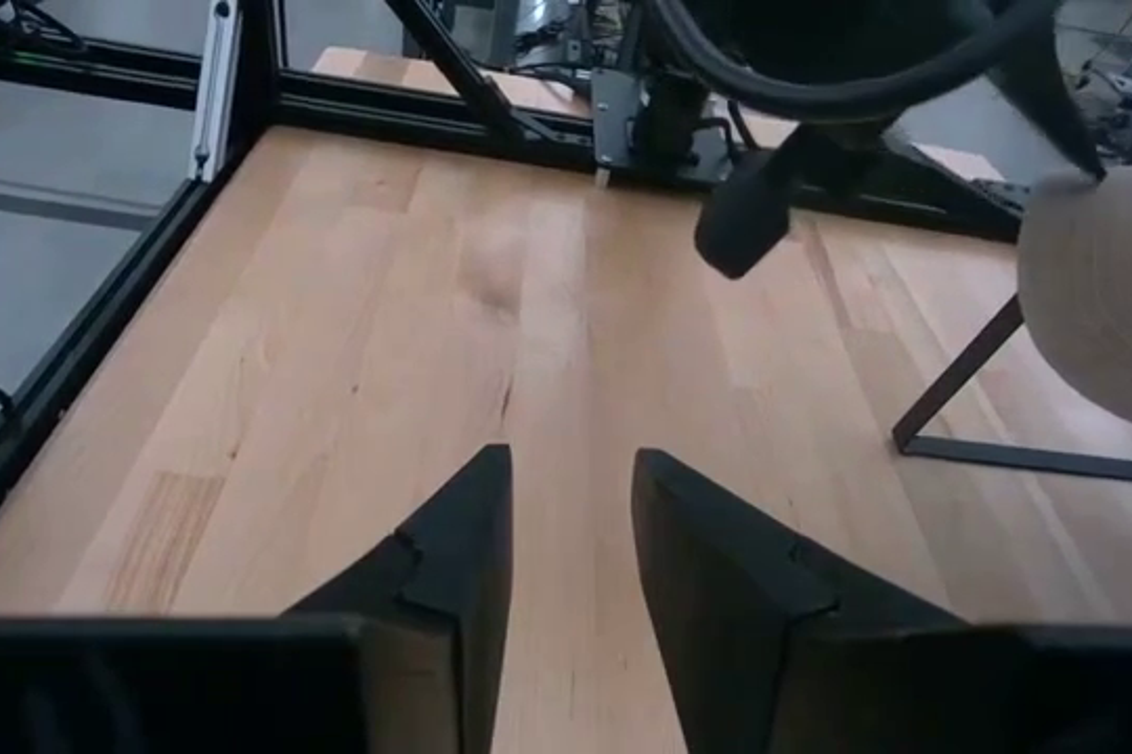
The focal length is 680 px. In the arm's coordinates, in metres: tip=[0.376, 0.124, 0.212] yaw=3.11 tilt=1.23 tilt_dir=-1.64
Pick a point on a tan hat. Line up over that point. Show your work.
Tan hat: pixel (1099, 244)
Where the gripper would land: below the image
Offset right in the image ~ 0.224 m
Offset up in the image ~ 0.162 m
Image right, in the arm's axes = (cos(yaw), sin(yaw)) = (cos(3.11), sin(3.11)) = (-1.000, 0.032)
Image up, in the arm's axes = (-sin(yaw), cos(yaw)) = (-0.032, -1.000)
Move = offset right * image right + offset up * image up = 0.224 * (-1.000, 0.032) + 0.162 * (-0.032, -1.000) = (-0.229, -0.155) m
Target = tip + move = (0.376, 0.124) + (-0.229, -0.155) = (0.147, -0.031) m
Length of the move = sqrt((-0.229)**2 + (-0.155)**2) = 0.277 m
Lined up to begin with (within 0.02 m)? 0.277 >= 0.02, so no
